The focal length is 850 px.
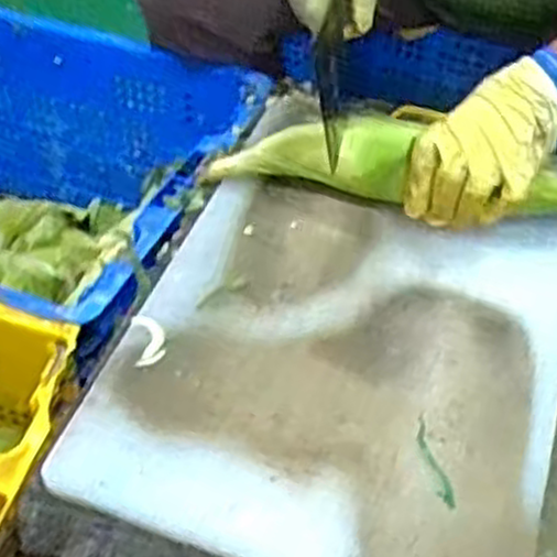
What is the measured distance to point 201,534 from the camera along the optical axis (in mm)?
564

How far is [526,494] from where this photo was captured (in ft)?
1.880

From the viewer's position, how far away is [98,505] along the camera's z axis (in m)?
0.576

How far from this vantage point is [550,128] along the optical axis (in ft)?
2.295

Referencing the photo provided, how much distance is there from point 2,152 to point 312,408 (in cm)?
82.5

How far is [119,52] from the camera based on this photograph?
1155mm

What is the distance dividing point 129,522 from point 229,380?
125 millimetres

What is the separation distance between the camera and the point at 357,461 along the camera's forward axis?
0.592 metres

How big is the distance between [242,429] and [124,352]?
4.57 inches

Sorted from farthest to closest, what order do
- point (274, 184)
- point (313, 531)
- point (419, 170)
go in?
point (274, 184) → point (419, 170) → point (313, 531)

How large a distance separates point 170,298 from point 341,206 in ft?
0.609

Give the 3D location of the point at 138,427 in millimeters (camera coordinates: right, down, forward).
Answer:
(-98, 104, 596)

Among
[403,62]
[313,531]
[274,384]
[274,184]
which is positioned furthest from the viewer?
[403,62]

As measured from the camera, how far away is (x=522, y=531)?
55.6cm

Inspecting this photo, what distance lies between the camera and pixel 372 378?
0.651 m

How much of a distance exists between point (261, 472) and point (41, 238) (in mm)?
684

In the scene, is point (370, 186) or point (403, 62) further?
point (403, 62)

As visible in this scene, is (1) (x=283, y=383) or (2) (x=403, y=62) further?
(2) (x=403, y=62)

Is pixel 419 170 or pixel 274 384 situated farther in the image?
pixel 419 170

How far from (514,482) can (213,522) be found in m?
0.203

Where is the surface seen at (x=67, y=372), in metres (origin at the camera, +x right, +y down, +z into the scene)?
(-0.171, 0.076, 0.689)

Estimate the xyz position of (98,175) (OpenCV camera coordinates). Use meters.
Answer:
(-0.257, -0.147, 1.214)

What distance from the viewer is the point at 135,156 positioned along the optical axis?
1.223 meters
